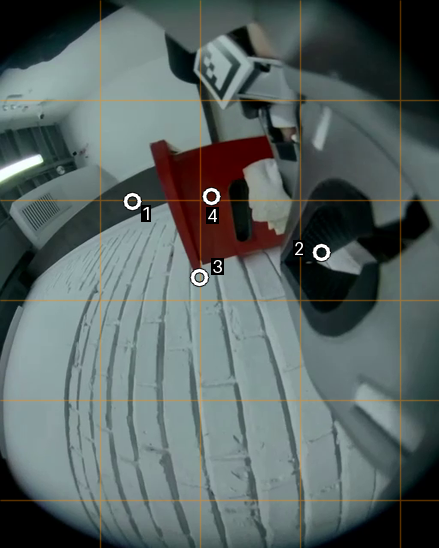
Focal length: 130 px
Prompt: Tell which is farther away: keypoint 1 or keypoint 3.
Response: keypoint 1

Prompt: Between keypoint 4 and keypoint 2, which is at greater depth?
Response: keypoint 4

